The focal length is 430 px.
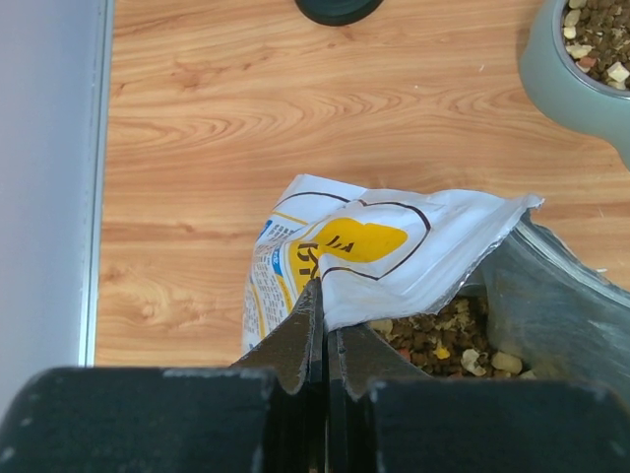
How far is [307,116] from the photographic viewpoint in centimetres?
45.0

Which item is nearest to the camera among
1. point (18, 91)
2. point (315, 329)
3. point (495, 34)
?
point (315, 329)

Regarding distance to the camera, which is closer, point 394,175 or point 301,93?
point 394,175

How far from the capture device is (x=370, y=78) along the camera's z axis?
0.437 metres

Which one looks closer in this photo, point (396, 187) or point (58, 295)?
point (396, 187)

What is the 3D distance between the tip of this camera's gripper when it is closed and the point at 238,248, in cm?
31.7

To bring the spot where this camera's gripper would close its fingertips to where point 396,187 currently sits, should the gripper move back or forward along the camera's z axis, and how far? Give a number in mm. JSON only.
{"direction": "forward", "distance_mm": 269}

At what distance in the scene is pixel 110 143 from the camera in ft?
1.671

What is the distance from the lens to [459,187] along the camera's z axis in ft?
1.321

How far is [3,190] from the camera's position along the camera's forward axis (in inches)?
17.74

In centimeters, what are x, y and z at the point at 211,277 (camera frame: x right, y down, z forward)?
(-11.1, 4.4, 45.9)

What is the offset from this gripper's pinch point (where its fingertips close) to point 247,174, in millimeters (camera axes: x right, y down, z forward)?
(-76, -85, 312)

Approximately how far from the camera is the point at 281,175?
0.451m

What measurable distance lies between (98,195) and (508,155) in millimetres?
452

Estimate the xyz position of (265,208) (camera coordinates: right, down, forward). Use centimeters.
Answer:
(-5.2, -2.9, 45.2)

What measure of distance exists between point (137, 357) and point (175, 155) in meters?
0.228

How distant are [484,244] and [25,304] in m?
0.511

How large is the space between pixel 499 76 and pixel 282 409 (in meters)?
0.443

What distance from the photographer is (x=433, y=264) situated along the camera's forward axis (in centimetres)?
12.2

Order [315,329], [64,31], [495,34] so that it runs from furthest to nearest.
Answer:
[64,31], [495,34], [315,329]

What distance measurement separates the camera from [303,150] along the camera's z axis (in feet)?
1.468

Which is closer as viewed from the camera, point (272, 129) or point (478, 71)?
point (478, 71)

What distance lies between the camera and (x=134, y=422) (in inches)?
1.28

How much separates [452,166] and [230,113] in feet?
0.801

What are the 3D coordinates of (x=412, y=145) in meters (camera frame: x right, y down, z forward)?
(0.097, -0.090, 0.419)

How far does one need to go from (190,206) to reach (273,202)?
0.096 meters

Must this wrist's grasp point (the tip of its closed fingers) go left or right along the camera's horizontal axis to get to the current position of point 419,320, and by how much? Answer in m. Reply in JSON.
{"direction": "right", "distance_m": 0.069}
